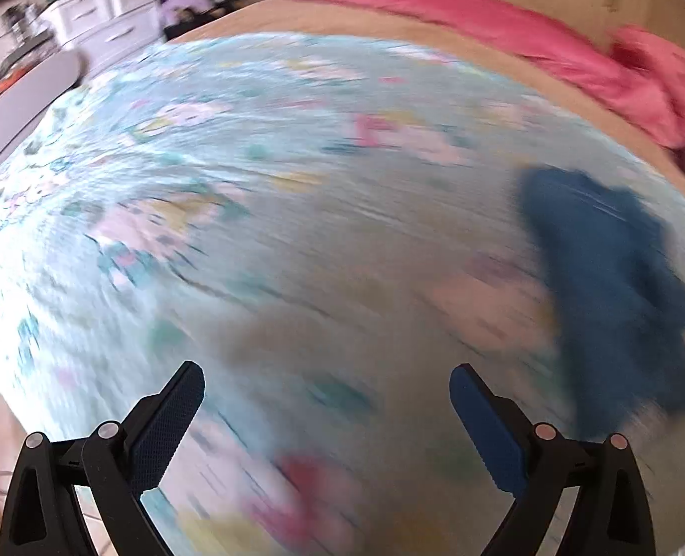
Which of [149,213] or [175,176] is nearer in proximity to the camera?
[149,213]

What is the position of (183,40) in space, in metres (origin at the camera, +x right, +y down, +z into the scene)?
(-0.336, -0.522, 0.446)

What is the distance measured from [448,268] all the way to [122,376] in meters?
0.20

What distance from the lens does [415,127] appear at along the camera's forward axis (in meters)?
0.26

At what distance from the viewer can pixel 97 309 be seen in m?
0.14

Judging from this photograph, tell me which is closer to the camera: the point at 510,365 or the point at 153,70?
the point at 510,365

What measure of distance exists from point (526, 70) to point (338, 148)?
58.7cm

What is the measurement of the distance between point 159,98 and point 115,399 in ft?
1.14

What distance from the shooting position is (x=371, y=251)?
17.8 centimetres

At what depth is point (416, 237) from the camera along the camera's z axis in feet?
0.61

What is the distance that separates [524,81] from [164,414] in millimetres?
650

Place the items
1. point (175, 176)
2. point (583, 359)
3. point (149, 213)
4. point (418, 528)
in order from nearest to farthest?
point (418, 528) → point (583, 359) → point (149, 213) → point (175, 176)

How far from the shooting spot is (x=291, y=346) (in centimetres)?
14.2

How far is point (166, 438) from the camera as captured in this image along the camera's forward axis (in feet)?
0.23

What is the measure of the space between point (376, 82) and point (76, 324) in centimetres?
37.1

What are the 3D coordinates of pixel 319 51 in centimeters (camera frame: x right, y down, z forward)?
(-3.0, -33.7, 36.2)

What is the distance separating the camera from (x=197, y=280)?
0.511 feet

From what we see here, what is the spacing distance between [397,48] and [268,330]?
481 millimetres

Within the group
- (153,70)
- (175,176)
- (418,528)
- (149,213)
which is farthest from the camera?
(153,70)

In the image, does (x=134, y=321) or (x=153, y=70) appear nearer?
(x=134, y=321)

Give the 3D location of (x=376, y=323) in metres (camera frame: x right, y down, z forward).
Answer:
(0.017, 0.023, 0.153)

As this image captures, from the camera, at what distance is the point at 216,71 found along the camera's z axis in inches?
12.56

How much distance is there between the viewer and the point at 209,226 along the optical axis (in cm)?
17.8
